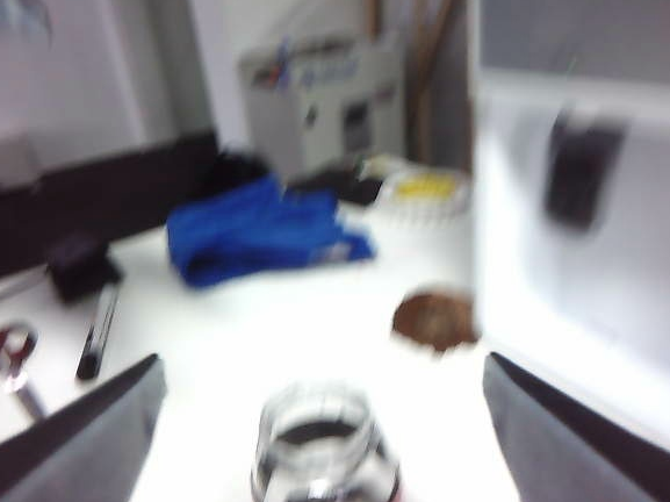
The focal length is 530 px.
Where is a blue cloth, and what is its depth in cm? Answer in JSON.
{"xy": [260, 232], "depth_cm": 56.6}
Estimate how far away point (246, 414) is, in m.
0.372
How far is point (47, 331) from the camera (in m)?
0.508
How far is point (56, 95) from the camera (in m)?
3.224
